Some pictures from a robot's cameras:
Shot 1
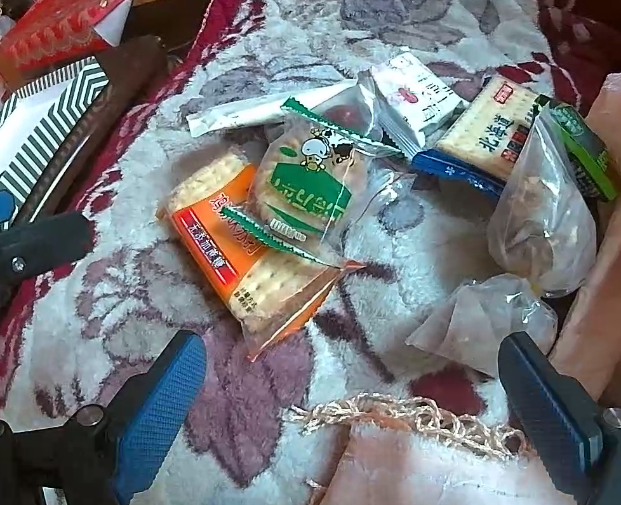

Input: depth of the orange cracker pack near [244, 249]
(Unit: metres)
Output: 0.193 metres.
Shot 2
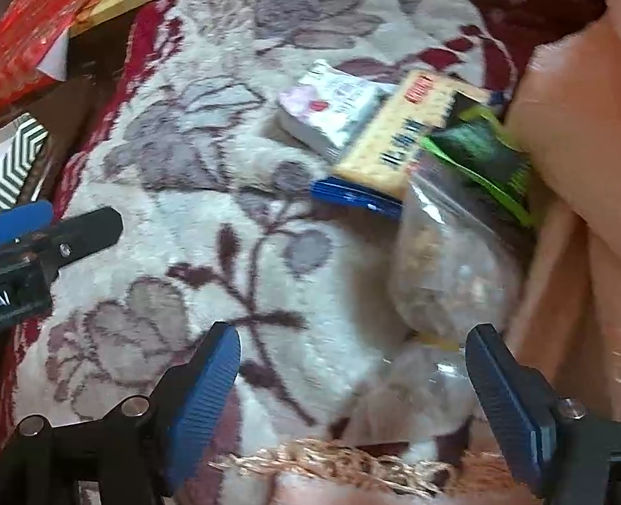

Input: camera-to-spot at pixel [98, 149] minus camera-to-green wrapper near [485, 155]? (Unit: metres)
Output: 0.151 metres.
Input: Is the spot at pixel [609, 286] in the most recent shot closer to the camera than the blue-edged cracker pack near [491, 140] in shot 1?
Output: Yes.
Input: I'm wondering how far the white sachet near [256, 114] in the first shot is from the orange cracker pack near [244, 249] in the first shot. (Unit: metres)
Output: 0.079 metres.
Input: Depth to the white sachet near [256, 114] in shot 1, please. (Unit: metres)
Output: 0.210 metres.
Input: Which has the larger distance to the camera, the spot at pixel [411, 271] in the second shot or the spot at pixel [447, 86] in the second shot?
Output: The spot at pixel [447, 86] in the second shot.
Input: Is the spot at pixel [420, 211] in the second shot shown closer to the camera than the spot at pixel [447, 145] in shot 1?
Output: Yes.
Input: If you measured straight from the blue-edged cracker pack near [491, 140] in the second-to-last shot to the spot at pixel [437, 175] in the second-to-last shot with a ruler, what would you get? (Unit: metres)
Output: 0.040 metres.
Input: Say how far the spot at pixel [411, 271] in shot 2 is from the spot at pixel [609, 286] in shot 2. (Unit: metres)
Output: 0.080 metres.
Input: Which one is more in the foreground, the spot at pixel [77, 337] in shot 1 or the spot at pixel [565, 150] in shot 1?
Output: The spot at pixel [565, 150] in shot 1.
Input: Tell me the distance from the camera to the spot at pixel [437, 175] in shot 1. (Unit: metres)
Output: 0.197 metres.
